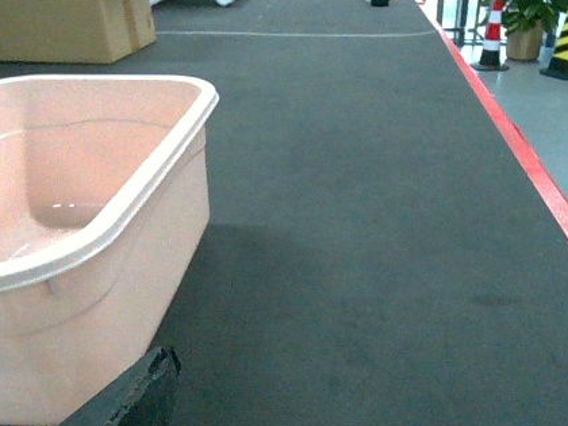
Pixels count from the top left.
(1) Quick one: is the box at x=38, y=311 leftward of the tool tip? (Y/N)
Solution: Y
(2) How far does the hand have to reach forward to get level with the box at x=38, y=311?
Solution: About 5.4 inches.
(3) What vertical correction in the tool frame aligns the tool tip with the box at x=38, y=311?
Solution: 3.8 inches down.
